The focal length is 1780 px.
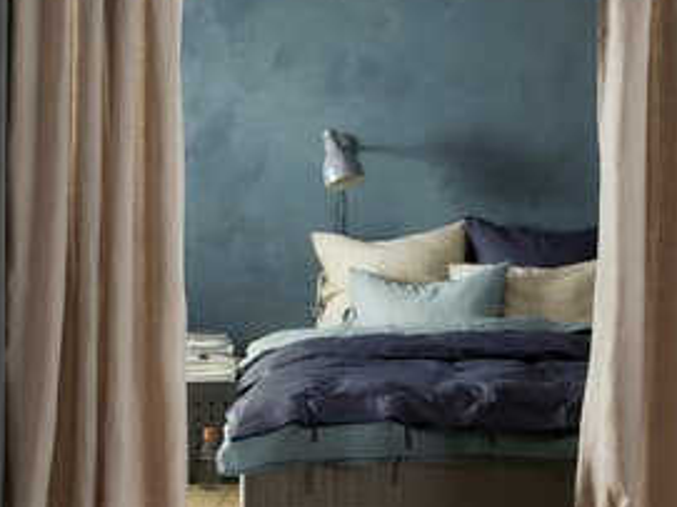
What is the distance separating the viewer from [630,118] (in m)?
4.59

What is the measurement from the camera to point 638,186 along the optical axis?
180 inches

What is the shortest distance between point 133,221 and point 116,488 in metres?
0.69

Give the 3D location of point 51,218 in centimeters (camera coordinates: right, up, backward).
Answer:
(-73, 9, -460)

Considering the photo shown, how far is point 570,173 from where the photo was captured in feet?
25.1

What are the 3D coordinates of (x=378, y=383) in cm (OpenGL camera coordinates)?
(12, -39, -529)

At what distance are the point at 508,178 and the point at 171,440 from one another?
3.33 m

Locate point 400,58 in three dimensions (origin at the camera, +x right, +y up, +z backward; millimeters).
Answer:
(269, 841, -7657)

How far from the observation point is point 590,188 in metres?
7.63

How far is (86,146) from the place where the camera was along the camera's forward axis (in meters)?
4.62

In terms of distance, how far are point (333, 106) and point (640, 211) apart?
3.22 meters

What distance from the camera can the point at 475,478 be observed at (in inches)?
206

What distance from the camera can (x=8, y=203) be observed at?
4647 mm

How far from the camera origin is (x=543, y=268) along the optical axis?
7.24 meters

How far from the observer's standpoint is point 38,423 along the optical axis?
15.1 feet

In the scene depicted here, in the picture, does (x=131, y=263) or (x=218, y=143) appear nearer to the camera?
(x=131, y=263)

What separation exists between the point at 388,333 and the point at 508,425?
111 cm

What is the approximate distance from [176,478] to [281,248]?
3063mm

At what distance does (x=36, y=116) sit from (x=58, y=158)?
0.13m

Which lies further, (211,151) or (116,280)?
(211,151)

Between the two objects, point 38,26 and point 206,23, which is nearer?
point 38,26
